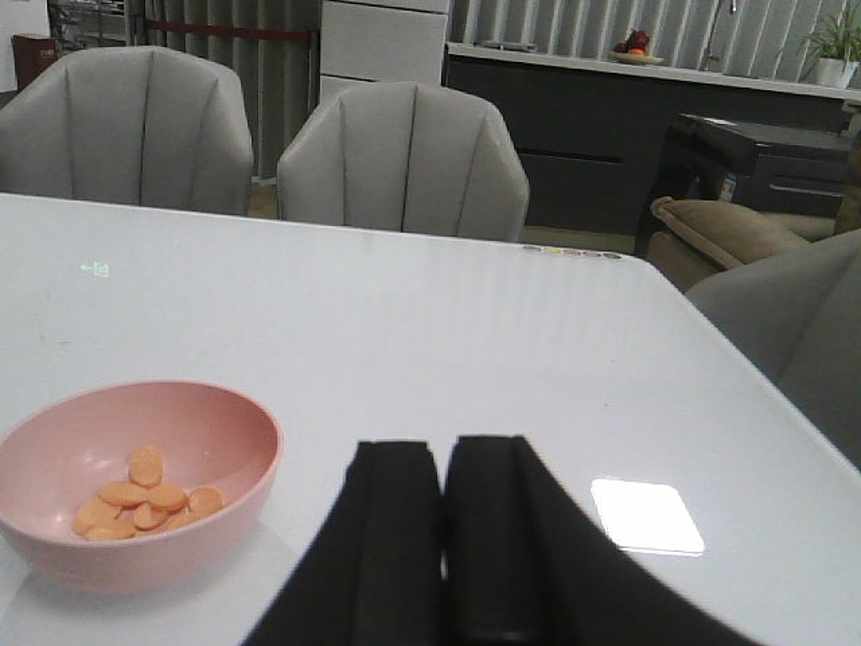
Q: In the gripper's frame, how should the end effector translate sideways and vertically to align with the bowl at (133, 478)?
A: 17 centimeters left; 15 centimeters down
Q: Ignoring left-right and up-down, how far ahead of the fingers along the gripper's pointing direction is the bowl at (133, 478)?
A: 22 centimeters
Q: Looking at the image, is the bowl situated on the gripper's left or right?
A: left
